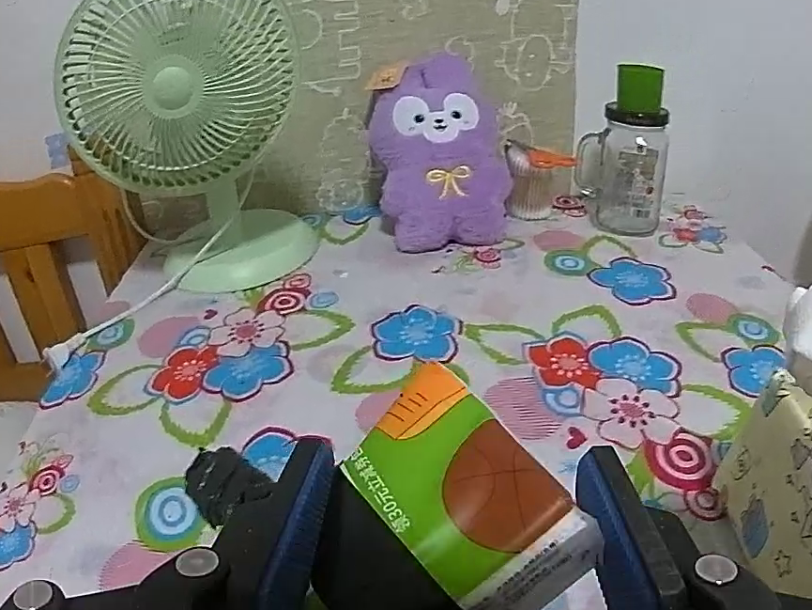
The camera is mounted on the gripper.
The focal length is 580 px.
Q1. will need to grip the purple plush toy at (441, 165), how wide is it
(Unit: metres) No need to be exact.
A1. 0.13 metres

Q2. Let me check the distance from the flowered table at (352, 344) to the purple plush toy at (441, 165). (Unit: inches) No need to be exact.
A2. 9 inches

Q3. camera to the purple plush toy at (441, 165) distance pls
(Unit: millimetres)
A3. 577 millimetres

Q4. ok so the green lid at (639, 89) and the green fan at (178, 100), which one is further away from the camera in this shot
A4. The green lid

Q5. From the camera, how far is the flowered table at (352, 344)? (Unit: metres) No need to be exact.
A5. 0.46 metres

